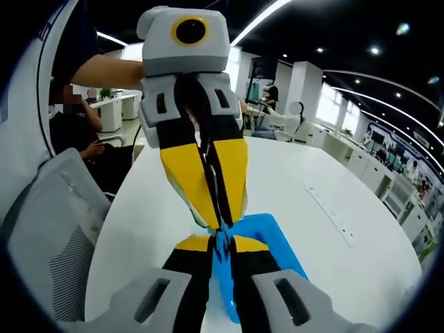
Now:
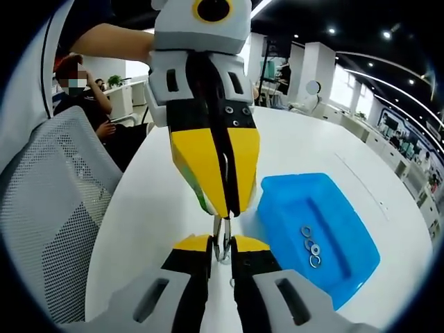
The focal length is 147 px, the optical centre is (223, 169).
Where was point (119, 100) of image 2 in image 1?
[109, 113]
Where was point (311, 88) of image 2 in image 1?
[293, 109]
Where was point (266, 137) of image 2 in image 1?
hidden
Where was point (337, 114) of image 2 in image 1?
[321, 133]
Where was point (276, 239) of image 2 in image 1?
[217, 262]
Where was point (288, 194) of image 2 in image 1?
[235, 228]
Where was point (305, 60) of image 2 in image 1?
[292, 79]
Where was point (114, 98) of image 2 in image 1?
[104, 111]
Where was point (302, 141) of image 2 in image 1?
[269, 173]
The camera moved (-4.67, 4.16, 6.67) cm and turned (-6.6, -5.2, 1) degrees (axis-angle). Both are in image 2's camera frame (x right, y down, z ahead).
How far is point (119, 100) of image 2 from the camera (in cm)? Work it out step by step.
Same point in image 1: (109, 113)
Lens distortion: too large to triangulate
Depth by eye ≈ 225.0 cm
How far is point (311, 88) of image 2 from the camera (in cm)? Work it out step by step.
Same point in image 1: (293, 109)
Lens distortion: too large to triangulate
Depth by eye ≈ 169.9 cm
